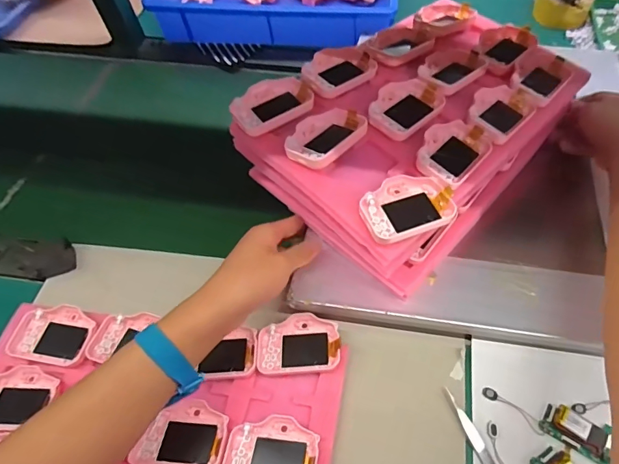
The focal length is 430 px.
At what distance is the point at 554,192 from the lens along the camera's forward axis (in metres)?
0.588

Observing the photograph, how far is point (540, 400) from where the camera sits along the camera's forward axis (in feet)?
1.296

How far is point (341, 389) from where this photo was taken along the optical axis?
16.72 inches

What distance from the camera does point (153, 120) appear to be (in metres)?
0.788

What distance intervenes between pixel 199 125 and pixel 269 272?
0.511m

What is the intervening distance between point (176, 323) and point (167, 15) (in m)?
0.615

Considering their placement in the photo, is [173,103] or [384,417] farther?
[173,103]

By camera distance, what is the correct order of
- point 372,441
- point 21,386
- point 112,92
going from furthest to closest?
point 112,92 → point 21,386 → point 372,441

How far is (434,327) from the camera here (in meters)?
0.427

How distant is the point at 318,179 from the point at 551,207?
40.0 cm

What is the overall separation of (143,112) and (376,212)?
578 mm

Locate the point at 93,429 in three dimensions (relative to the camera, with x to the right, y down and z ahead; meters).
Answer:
(-0.159, 0.149, 0.337)

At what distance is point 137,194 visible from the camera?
0.803 meters

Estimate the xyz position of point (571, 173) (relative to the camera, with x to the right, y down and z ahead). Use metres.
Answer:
(0.373, -0.084, 0.565)

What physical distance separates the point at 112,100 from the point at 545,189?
73.7cm

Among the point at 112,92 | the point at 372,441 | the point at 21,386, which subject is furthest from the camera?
the point at 112,92

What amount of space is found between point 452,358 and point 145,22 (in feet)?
2.762

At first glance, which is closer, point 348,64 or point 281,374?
point 281,374

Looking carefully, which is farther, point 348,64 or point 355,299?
point 348,64

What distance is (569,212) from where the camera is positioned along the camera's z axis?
57.5 centimetres

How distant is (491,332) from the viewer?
0.421 m

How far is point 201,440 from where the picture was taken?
438mm

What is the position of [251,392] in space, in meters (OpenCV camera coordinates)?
(-0.055, 0.163, 0.433)
